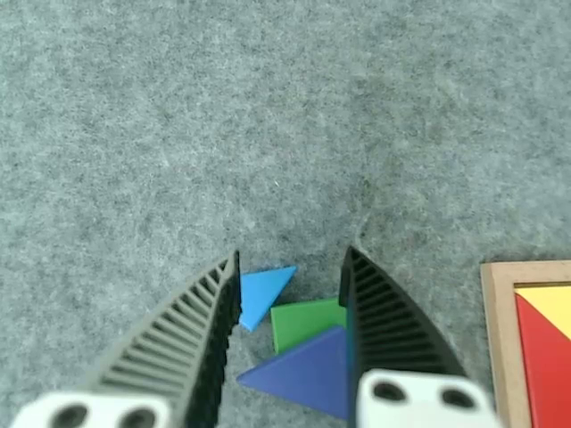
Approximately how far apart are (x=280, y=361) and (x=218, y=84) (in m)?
0.128

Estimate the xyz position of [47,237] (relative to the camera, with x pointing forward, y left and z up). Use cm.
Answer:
(17.7, 10.3, -0.9)

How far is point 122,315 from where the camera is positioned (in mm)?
173

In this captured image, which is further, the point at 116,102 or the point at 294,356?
the point at 116,102

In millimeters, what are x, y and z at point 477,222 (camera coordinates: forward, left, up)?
(185, -89, -3)

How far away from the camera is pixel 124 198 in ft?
0.593

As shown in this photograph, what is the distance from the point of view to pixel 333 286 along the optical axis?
178 millimetres

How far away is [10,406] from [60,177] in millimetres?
98

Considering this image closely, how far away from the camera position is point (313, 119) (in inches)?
7.52

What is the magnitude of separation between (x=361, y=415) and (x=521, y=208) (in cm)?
15.6

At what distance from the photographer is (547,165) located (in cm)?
19.1

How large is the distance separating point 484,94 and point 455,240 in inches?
2.88

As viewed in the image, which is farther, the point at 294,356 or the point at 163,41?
the point at 163,41

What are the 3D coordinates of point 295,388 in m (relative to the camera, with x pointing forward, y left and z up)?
(0.157, -0.005, -0.067)

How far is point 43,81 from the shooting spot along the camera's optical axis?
7.46 inches

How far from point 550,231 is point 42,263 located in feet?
0.747

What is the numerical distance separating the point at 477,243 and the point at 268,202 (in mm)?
97

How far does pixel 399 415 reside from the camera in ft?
0.227

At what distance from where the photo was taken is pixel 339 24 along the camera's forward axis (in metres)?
0.200

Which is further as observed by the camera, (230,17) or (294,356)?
(230,17)

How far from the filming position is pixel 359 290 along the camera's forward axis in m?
0.112
